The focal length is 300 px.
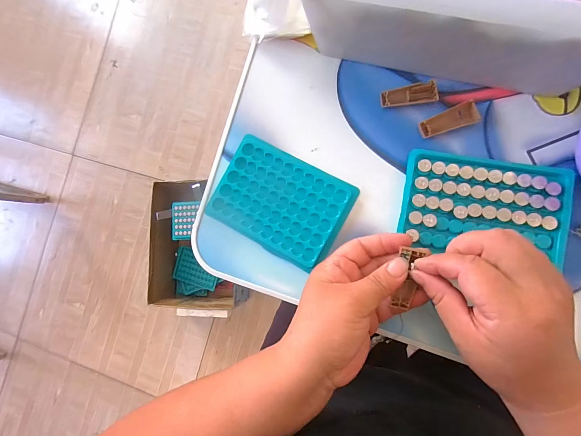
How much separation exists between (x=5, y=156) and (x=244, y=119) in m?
1.190

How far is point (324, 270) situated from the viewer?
0.788ft

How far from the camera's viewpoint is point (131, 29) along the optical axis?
949 mm

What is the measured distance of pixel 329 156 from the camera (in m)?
0.294

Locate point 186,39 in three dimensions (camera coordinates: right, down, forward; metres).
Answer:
(-0.321, -0.550, 0.913)

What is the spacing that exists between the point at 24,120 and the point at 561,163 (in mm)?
1367

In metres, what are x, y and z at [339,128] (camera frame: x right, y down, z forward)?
(0.048, -0.089, 0.295)

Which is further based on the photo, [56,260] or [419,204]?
[56,260]

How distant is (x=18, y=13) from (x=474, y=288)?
1.557 metres

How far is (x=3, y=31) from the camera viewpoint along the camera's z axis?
3.383 ft

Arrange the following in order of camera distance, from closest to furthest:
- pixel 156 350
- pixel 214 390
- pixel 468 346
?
1. pixel 468 346
2. pixel 214 390
3. pixel 156 350

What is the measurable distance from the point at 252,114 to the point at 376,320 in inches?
9.13

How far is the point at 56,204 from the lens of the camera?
3.095 feet

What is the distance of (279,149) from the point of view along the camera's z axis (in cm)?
30.0

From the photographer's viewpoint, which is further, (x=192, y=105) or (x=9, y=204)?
(x=9, y=204)

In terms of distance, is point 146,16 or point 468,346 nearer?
point 468,346

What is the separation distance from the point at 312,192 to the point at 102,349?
3.050ft

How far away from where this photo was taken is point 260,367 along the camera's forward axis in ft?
0.724

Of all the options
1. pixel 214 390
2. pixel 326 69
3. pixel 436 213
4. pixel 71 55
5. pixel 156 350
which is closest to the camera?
pixel 214 390

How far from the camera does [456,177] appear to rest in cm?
26.3

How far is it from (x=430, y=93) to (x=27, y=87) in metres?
1.252

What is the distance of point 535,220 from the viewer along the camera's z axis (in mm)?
248

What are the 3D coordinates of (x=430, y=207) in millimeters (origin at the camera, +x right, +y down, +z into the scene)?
(123, -9, 262)
